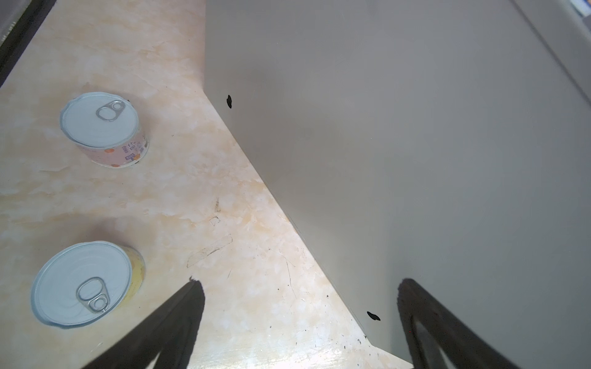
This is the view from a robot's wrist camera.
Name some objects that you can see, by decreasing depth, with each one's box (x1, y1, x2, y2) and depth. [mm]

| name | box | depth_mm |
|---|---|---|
| tin can | [60, 92, 149, 168] | 254 |
| tin can | [31, 241, 145, 328] | 205 |
| gray metal panel | [205, 0, 591, 369] | 133 |

